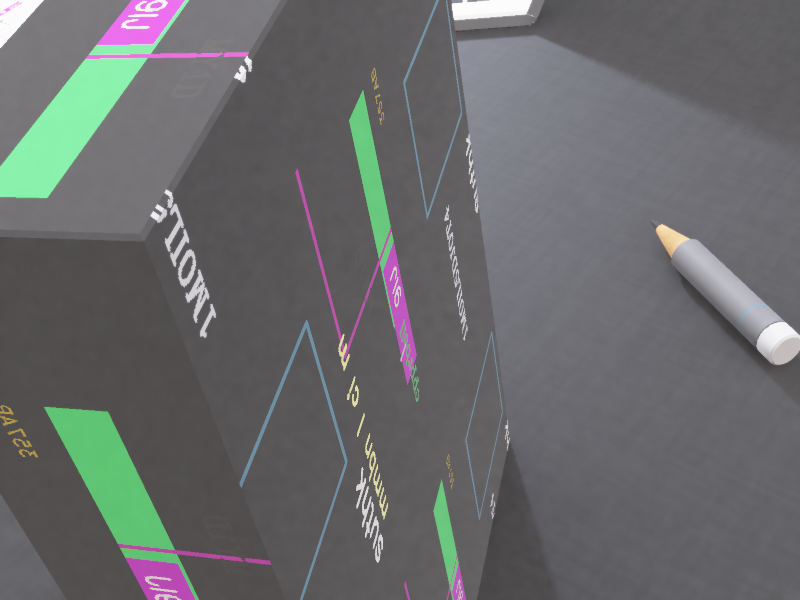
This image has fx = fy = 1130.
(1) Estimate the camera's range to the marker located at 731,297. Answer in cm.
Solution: 51.3
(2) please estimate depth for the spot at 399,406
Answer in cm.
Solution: 31.3
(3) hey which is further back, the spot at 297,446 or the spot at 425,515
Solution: spot at 425,515
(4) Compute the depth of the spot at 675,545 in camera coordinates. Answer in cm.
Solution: 44.0
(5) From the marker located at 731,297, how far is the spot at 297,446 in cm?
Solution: 32.8
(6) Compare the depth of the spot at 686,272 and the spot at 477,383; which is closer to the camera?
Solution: spot at 477,383
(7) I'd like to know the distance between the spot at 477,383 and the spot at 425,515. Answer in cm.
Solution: 8.1
